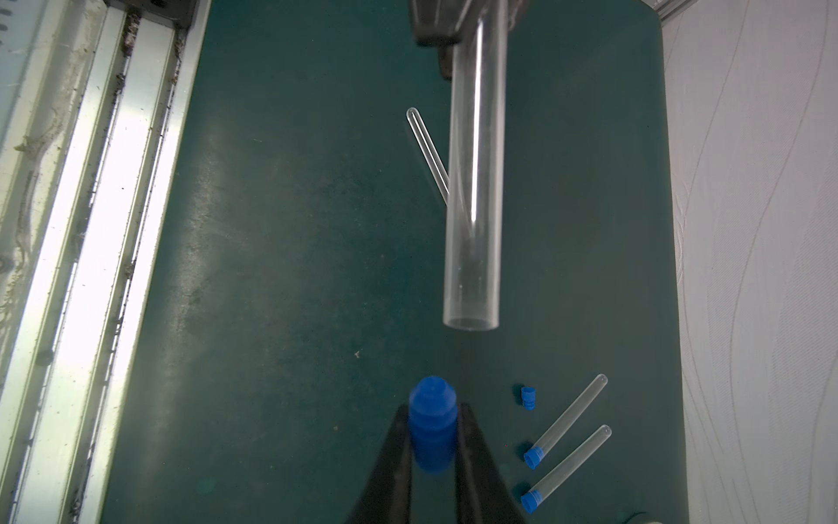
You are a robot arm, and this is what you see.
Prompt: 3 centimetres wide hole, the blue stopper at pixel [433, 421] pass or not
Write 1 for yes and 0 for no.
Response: 1

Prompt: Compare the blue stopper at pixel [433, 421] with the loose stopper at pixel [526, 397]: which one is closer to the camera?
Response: The blue stopper

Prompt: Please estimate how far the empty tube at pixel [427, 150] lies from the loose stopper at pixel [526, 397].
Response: 299 millimetres

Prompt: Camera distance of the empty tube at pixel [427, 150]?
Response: 340 millimetres

